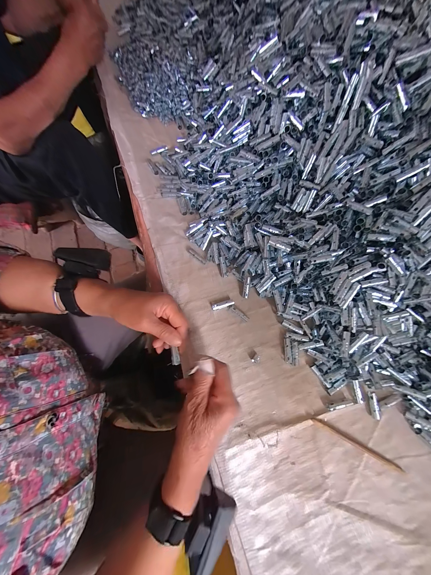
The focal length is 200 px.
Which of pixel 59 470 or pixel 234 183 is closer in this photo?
pixel 59 470

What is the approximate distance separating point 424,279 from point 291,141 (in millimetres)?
319

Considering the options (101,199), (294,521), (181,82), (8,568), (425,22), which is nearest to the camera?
(8,568)

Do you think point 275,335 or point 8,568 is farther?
point 275,335

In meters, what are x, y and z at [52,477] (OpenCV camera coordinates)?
(-0.171, 0.199, 0.211)

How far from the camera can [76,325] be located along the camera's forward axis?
1.134 feet

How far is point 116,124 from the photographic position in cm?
44.8

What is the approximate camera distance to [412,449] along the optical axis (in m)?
0.30

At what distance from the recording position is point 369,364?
1.086ft

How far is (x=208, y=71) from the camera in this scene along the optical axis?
0.45 metres

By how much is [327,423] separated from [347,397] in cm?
5.4

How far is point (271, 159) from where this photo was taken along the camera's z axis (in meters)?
0.35

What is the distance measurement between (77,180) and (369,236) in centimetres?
63.0

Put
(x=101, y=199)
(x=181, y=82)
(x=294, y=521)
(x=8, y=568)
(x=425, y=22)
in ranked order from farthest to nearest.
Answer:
1. (x=101, y=199)
2. (x=181, y=82)
3. (x=425, y=22)
4. (x=294, y=521)
5. (x=8, y=568)

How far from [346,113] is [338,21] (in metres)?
0.13

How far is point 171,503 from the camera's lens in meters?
0.21

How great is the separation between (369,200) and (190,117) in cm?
41.4

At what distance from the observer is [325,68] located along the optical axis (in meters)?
0.32

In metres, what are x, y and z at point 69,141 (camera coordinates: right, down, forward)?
(-0.306, -0.307, 0.423)

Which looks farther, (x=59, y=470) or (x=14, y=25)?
(x=14, y=25)

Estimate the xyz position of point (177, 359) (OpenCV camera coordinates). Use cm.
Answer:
(-5.3, 10.0, 27.8)

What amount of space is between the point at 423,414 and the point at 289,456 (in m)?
0.22

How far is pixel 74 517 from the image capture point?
0.720ft
